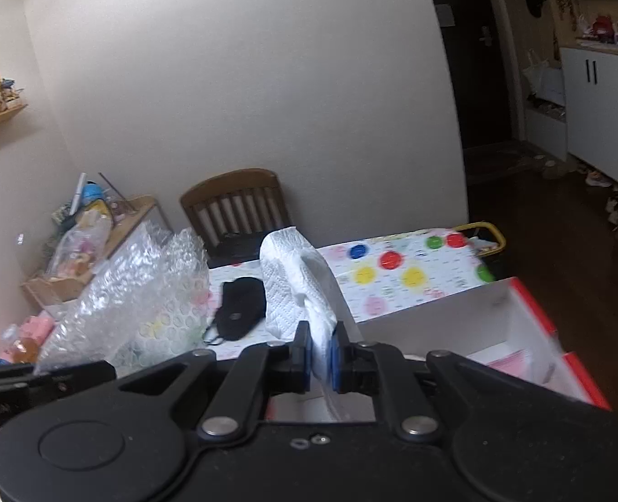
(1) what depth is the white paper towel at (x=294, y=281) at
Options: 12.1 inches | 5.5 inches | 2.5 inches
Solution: 5.5 inches
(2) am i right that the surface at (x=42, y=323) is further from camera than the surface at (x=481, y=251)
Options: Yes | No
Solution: No
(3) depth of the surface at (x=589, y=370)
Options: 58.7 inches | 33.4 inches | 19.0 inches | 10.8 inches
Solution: 33.4 inches
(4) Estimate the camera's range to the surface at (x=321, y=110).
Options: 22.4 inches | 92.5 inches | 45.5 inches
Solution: 45.5 inches
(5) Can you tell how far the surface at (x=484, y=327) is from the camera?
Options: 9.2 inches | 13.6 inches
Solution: 13.6 inches
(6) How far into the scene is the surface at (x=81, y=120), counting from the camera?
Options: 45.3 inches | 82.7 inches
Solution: 45.3 inches
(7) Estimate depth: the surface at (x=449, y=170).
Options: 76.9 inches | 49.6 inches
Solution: 49.6 inches
